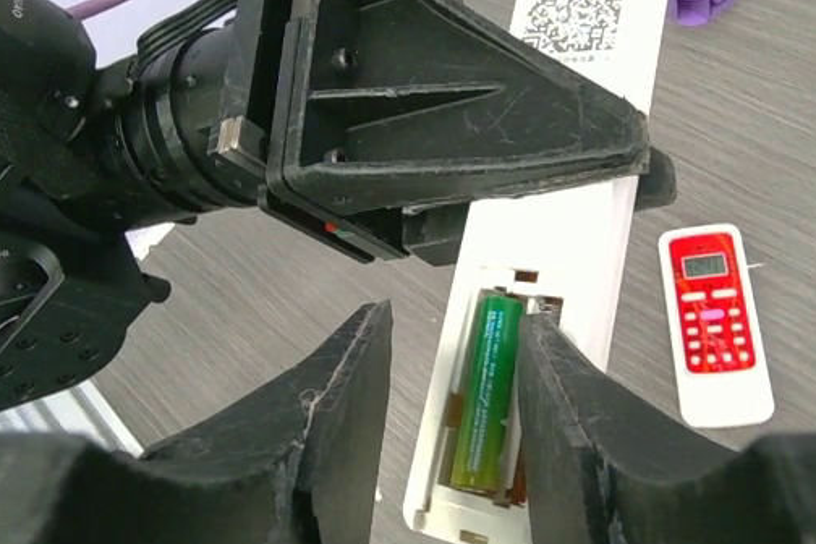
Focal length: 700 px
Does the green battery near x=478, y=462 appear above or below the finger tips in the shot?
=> Below
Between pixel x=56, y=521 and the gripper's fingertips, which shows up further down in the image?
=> Pixel x=56, y=521
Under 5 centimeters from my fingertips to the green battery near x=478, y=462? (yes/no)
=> Yes
